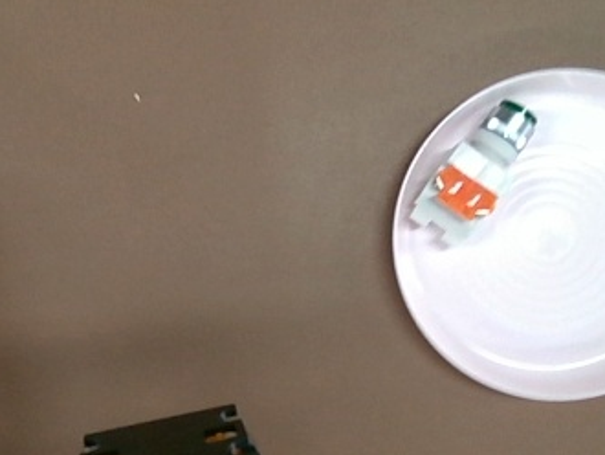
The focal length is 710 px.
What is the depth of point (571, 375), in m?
0.41
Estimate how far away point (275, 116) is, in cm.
42.5
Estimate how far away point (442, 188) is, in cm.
39.0
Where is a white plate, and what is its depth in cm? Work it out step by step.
Pixel: (593, 274)
Edges: (563, 70), (563, 399)
Apparent size = 399 - 70 = 329 px
Real size ≈ 18.6 cm
Distance = focal length · real size / apparent size = 710 · 18.6 / 329 = 40.1 cm
